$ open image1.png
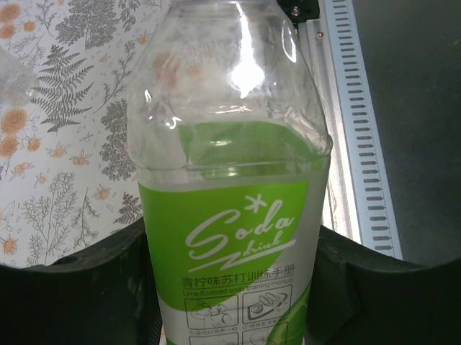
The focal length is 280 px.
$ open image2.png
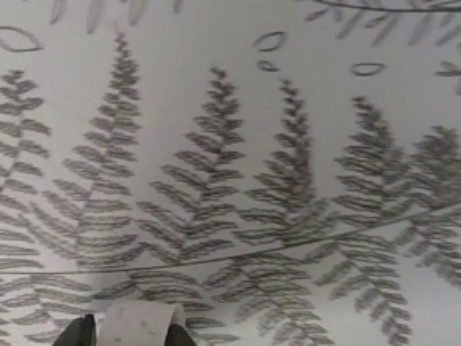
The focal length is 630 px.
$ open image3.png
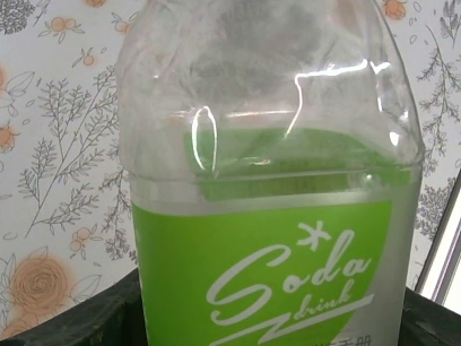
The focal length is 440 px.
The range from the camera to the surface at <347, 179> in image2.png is 12.4cm.
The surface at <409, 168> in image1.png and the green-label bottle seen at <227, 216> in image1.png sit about 34.0cm from each other.
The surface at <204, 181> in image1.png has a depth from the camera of 6.9cm.
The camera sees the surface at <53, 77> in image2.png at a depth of 11.9cm.
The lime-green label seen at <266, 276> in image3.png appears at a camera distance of 7.0cm.
